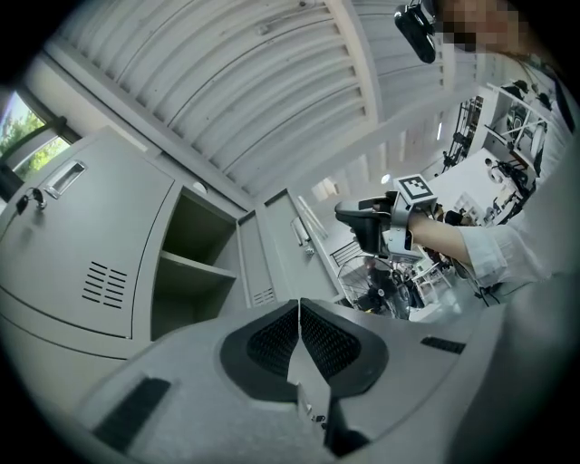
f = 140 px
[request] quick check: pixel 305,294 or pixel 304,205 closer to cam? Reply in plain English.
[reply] Between pixel 305,294 and pixel 304,205, the lens is nearest to pixel 305,294.
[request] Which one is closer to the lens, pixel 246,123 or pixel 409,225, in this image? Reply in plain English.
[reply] Of pixel 246,123 and pixel 409,225, the camera is closer to pixel 409,225.
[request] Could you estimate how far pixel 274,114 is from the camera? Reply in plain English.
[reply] As far as I can tell, pixel 274,114 is 1054 mm from the camera.
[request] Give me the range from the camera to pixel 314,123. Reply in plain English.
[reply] The z-distance from the camera to pixel 314,123 is 1228 mm.
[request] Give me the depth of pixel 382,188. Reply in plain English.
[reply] The distance from the camera to pixel 382,188 is 6045 mm.
